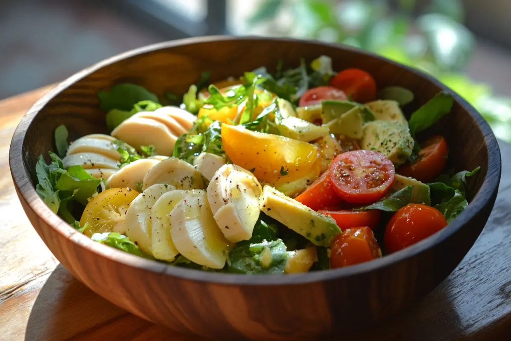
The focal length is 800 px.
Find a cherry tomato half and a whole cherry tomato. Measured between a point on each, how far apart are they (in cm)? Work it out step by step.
Cherry tomato half: at (361, 176), depth ≈ 42.0 cm
Whole cherry tomato: at (411, 226), depth ≈ 38.9 cm
Gap in the image plane ≈ 3.1 cm
Depth gap = 42.0 − 38.9 = 3.1 cm
Distance = √(gap in the image plane² + depth gap²) = √(3.1² + 3.1²) = 4.4 cm
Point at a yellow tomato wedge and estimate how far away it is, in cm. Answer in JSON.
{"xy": [268, 154], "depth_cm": 43.0}
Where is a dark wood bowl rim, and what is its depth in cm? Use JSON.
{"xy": [245, 279], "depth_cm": 32.5}
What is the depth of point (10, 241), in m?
0.43
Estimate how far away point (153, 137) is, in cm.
47.3
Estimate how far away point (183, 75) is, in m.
0.53
